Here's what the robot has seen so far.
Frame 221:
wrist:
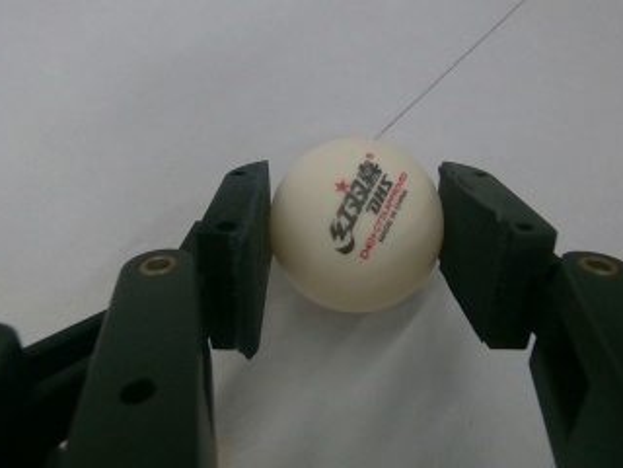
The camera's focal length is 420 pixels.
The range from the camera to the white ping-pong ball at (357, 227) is 9.0cm.
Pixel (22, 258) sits 11.2cm from the camera.
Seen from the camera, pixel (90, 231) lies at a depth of 11.5cm.
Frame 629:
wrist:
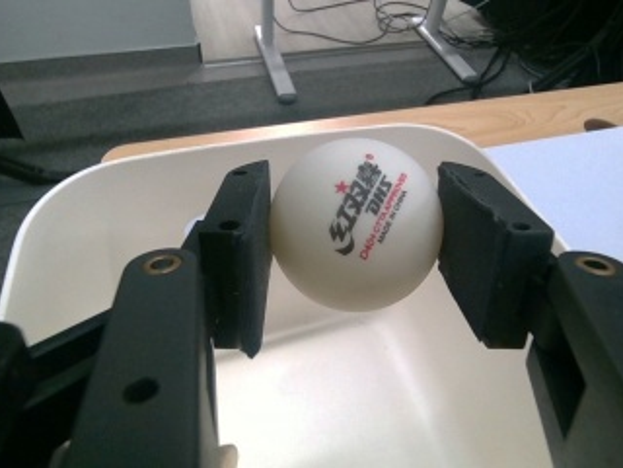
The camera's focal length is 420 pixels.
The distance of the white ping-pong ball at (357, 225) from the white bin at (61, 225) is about 11.9cm.
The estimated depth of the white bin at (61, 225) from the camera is 15.8cm.
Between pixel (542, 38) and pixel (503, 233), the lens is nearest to pixel (503, 233).
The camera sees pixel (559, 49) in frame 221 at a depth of 14.3cm.
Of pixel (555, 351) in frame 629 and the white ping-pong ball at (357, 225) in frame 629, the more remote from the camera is the white ping-pong ball at (357, 225) in frame 629.
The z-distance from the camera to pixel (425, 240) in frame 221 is 9.4cm.
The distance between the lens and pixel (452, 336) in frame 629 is 23.3cm.
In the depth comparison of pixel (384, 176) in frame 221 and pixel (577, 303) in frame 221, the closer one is pixel (577, 303) in frame 221.
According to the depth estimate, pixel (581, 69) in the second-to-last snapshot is 14.0cm from the camera.
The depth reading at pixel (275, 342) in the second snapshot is 27.0cm.
